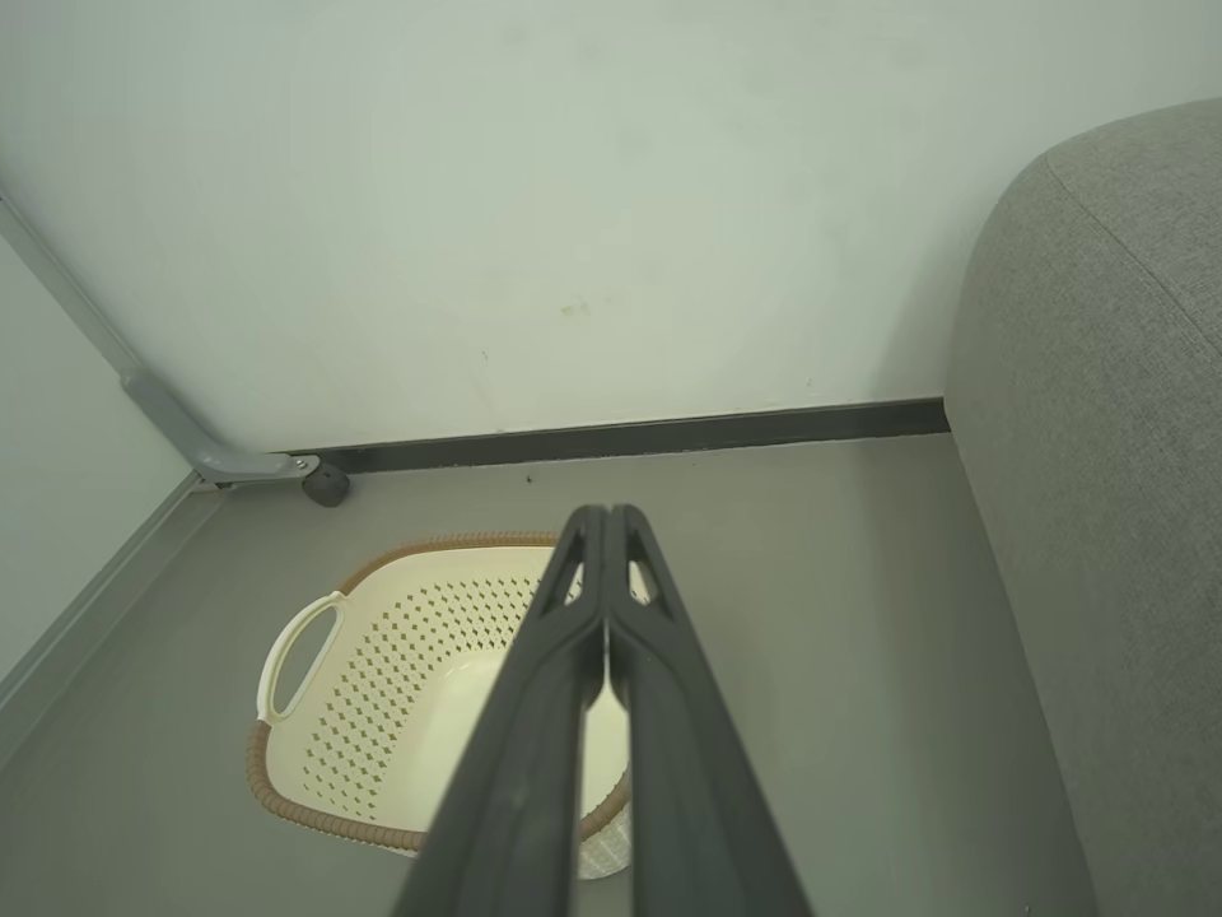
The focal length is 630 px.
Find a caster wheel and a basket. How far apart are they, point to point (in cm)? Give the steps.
Caster wheel: at (329, 482), depth ~ 85.9 cm
Basket: at (351, 753), depth ~ 52.3 cm
Gap in the image plane ~ 30.1 cm
Depth gap = 85.9 - 52.3 = 33.6 cm
Total distance = sqrt(gap in the image plane**2 + depth gap**2) = sqrt(30.1**2 + 33.6**2) = 45.1 cm
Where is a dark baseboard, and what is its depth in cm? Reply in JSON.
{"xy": [894, 418], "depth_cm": 67.8}
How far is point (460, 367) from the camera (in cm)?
75.1
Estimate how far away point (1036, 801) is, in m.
0.420
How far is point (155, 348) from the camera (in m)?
0.821
